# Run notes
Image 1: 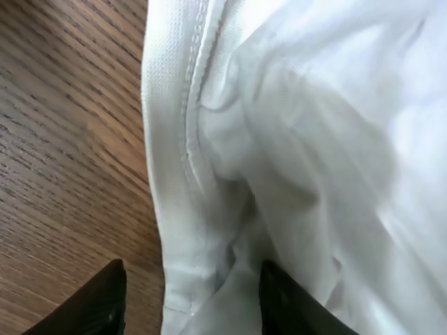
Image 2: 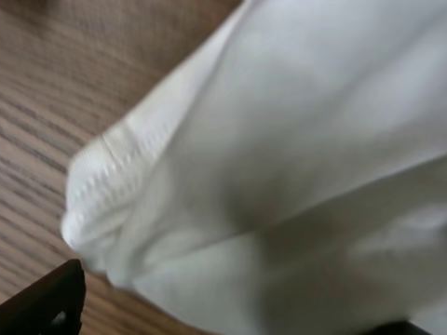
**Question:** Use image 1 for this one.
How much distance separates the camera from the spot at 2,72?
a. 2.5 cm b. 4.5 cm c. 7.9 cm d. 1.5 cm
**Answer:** c

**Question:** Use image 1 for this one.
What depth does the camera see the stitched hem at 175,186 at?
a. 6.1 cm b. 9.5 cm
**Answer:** b

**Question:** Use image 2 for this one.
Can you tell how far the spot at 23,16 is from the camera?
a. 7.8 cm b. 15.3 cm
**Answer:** a

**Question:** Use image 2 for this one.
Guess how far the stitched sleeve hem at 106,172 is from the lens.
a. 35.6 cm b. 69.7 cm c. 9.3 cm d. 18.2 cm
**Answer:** c

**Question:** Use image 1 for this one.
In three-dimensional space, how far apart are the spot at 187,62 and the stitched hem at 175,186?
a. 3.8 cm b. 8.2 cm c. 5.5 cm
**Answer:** a

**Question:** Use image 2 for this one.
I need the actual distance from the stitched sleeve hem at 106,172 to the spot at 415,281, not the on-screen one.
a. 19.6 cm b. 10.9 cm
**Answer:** b

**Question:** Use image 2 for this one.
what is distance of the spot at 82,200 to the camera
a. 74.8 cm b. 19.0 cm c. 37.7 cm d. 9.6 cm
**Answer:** d

